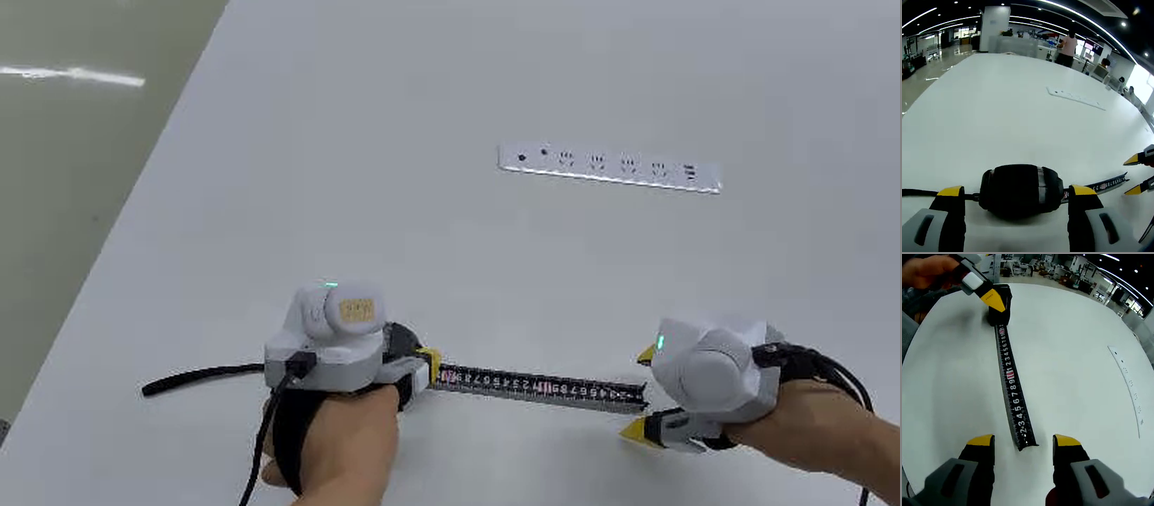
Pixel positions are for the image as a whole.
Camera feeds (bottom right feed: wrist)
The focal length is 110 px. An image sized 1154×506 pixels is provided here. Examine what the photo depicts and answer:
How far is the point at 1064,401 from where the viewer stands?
168 mm

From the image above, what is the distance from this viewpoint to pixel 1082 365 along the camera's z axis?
208 mm

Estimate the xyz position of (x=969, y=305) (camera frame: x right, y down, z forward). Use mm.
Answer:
(-178, -233, 250)

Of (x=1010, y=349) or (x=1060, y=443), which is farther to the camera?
(x=1010, y=349)

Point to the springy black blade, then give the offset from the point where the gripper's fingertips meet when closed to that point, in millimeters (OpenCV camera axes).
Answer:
(1009, 374), offset (-28, -73, 38)

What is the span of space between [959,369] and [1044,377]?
14.4 cm

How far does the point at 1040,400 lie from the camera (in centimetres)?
16.2

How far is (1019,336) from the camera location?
21.1cm

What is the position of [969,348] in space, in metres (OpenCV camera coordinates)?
(-0.108, -0.059, 0.180)

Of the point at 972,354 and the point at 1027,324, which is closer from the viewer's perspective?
the point at 972,354

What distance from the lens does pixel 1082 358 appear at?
0.218 meters

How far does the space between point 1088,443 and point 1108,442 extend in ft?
0.188

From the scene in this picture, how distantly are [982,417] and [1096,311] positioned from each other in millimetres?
646

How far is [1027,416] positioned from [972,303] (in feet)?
1.170

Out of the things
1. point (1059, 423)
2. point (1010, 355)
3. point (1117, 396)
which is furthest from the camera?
point (1117, 396)

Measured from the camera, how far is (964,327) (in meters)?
0.203

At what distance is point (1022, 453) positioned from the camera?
0.411 feet

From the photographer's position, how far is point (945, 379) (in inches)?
5.84
